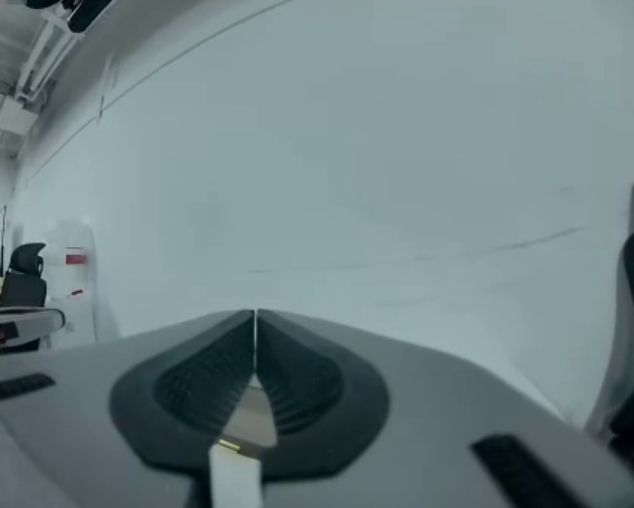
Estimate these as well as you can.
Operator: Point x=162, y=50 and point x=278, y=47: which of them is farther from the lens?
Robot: point x=162, y=50
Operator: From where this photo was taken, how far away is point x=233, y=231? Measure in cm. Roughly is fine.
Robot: around 68 cm
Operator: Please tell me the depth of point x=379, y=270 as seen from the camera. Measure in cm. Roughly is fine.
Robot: around 60 cm
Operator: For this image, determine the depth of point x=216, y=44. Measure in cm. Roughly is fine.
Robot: around 63 cm
